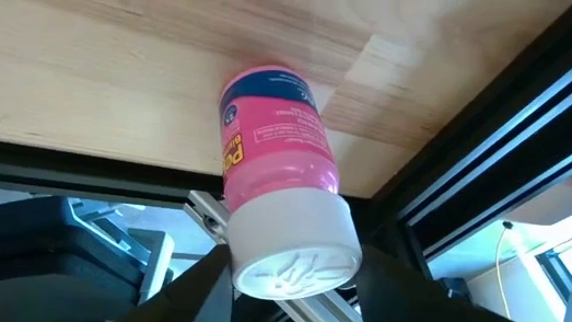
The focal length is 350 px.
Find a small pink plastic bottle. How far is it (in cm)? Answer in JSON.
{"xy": [291, 230], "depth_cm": 8.8}
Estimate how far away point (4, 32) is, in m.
0.115
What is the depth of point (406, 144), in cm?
18.1
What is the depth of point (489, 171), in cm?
19.5
